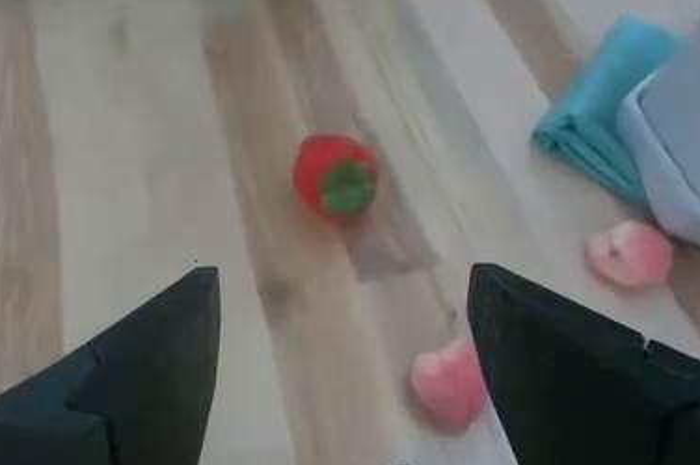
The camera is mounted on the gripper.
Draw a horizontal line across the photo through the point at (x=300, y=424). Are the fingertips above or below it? above
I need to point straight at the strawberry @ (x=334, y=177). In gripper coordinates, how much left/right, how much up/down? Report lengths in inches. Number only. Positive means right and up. (0.3, -1.3)
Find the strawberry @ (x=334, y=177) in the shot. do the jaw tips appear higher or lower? lower
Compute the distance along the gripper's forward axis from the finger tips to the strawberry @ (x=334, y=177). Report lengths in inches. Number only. 6.0
